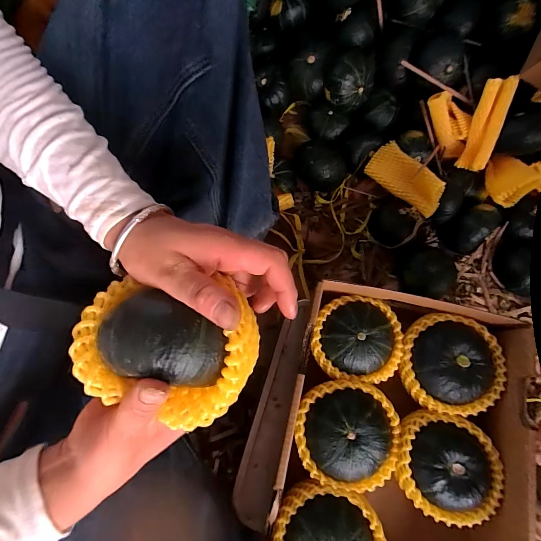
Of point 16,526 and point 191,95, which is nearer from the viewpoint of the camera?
point 16,526

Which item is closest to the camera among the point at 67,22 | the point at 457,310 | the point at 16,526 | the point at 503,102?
the point at 16,526

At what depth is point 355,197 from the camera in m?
0.596

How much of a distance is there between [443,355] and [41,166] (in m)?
0.432

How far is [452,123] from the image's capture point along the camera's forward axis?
550 mm

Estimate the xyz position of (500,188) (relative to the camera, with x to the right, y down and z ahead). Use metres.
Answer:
(0.375, -0.133, 0.520)

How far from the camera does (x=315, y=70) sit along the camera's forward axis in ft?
1.903

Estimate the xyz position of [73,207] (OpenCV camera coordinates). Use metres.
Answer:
(-0.141, -0.046, 0.228)

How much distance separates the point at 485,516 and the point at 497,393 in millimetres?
130

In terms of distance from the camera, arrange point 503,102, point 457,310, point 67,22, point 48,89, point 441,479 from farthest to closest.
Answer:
point 503,102 → point 457,310 → point 441,479 → point 67,22 → point 48,89

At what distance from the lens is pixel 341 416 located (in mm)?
363

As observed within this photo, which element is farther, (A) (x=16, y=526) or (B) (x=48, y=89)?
(B) (x=48, y=89)

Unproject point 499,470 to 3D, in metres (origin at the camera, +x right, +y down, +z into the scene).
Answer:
(0.254, 0.222, 0.354)

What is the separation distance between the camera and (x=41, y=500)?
0.214 metres

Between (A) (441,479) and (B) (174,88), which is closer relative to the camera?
(B) (174,88)

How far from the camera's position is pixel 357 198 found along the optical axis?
0.597 meters

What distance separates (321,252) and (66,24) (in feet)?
1.457

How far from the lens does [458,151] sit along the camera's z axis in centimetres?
56.3

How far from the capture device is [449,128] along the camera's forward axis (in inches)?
21.43

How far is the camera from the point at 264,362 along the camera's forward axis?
53.0 centimetres

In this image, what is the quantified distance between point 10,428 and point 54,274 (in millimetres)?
143

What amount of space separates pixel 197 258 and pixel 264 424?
309 millimetres
